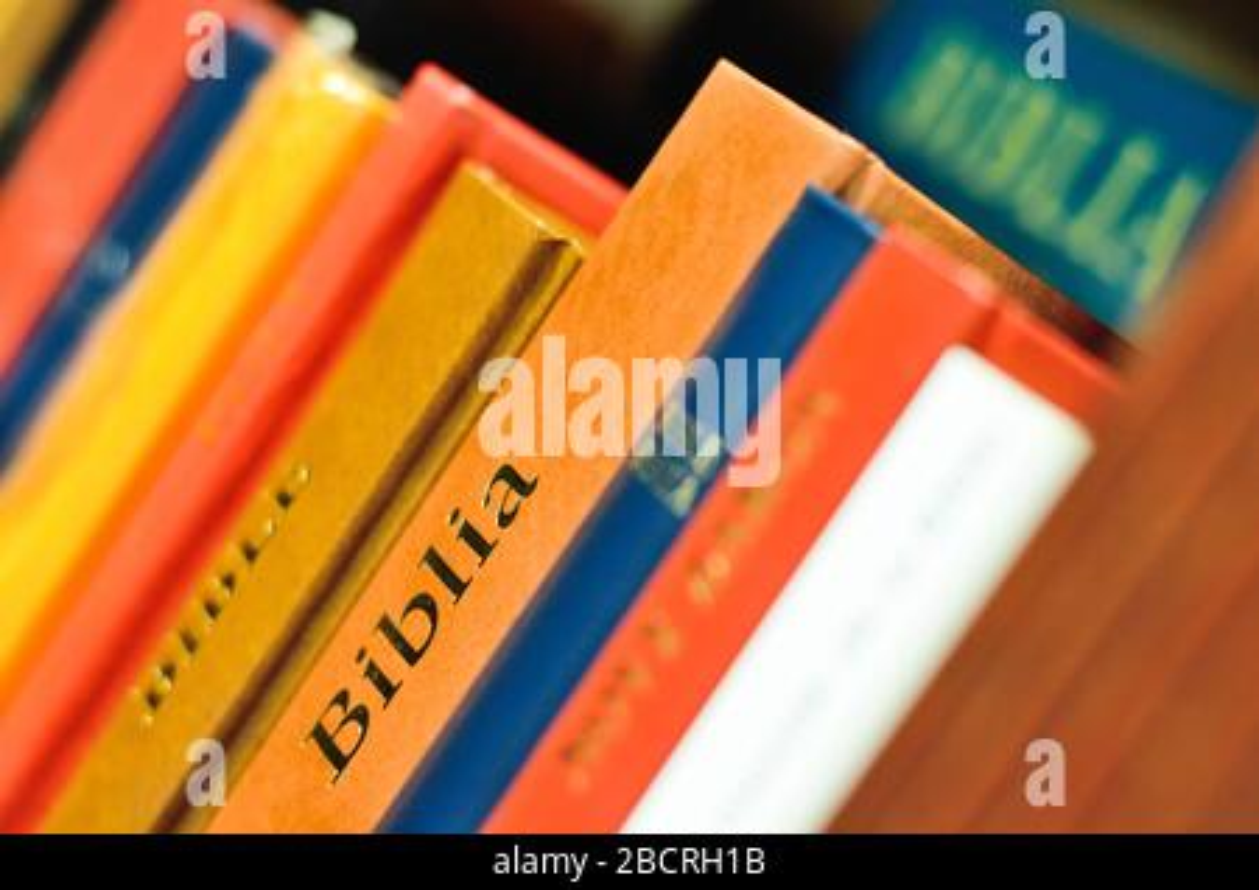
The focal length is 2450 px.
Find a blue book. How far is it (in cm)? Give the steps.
Position in the image: (630, 530)
Edges: (423, 827), (849, 211)
Apparent span = sqrt((849 - 423)^2 + (827 - 211)^2) = 749 px
Real span ≈ 14.4 cm
Depth = focal length * real span / apparent span = 2450 * 14.4 / 749 = 47.1 cm
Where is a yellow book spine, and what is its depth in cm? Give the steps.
Position in the image: (331, 505)
Edges: (107, 829), (527, 208)
Apparent span = sqrt((527 - 107)^2 + (829 - 208)^2) = 750 px
Real span ≈ 16.2 cm
Depth = focal length * real span / apparent span = 2450 * 16.2 / 750 = 52.9 cm
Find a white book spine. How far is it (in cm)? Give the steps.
Position in the image: (871, 605)
Edges: (703, 829), (1033, 393)
Apparent span = sqrt((1033 - 703)^2 + (829 - 393)^2) = 547 px
Real span ≈ 9.7 cm
Depth = focal length * real span / apparent span = 2450 * 9.7 / 547 = 43.4 cm
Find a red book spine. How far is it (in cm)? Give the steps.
Position in the image: (776, 524)
Edges: (507, 832), (977, 284)
Apparent span = sqrt((977 - 507)^2 + (832 - 284)^2) = 722 px
Real span ≈ 13.2 cm
Depth = focal length * real span / apparent span = 2450 * 13.2 / 722 = 44.8 cm
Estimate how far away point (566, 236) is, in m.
0.507
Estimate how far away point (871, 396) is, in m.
0.440
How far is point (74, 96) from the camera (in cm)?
61.8
